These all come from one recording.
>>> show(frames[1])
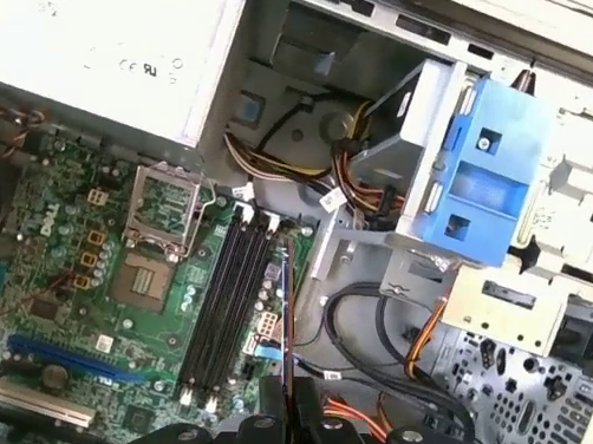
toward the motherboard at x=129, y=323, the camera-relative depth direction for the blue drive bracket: farther
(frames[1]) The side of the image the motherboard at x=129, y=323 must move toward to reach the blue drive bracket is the right.
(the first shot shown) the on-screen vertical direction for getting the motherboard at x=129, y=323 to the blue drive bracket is up
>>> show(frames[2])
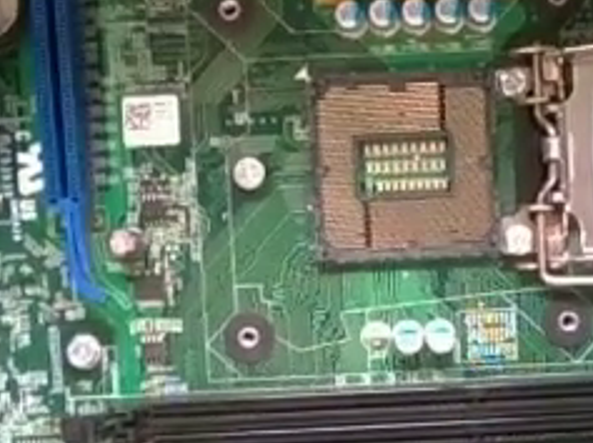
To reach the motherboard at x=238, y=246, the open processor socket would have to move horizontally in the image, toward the left.
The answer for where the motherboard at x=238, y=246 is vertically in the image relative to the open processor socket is down.
